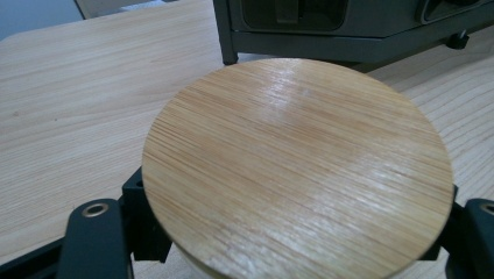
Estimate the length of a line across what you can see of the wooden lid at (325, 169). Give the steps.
True span ~ 6.5 cm
Opposite edges: (142, 169), (451, 169)
Span in pixels = 451 - 142 = 309 px
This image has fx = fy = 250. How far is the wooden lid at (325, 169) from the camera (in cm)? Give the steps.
Distance from the camera = focal length * true span / span in pixels = 250 * 6.5 / 309 = 5.3 cm
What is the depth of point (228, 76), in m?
0.073
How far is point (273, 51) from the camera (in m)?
0.232
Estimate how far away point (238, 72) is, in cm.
7.4
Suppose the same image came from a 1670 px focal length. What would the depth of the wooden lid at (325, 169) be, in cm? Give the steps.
Distance from the camera = focal length * true span / span in pixels = 1670 * 6.5 / 309 = 35.1 cm
